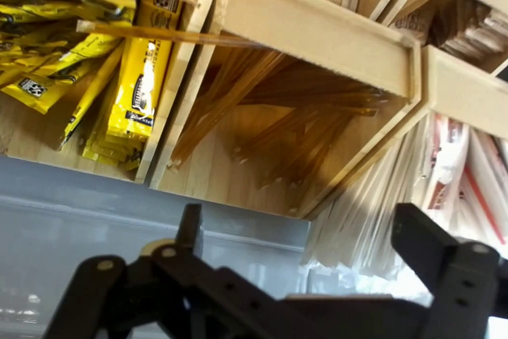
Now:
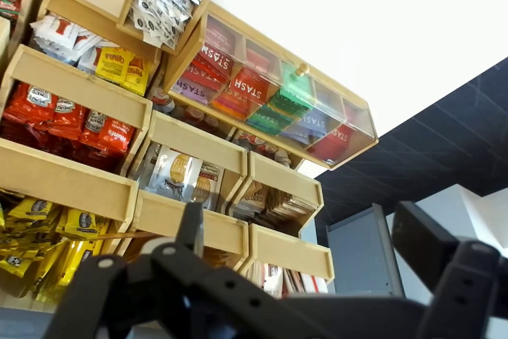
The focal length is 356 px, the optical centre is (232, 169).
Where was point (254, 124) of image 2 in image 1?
out of view
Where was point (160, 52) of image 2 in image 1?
out of view
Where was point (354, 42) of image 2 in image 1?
out of view
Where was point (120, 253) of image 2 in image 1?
[194, 83]
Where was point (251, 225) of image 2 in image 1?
[425, 48]
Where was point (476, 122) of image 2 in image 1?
out of view
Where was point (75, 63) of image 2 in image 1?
out of view
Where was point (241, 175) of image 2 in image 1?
out of view
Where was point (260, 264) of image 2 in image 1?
[432, 122]
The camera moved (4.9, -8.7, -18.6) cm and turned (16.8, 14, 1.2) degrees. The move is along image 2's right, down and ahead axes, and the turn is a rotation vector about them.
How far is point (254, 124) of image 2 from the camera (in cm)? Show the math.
Same point in image 1: out of view, so can't triangulate
Depth by eye ~ 61.9 cm
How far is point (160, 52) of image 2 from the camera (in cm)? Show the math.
Same point in image 1: out of view, so can't triangulate
Depth by eye ~ 54.9 cm
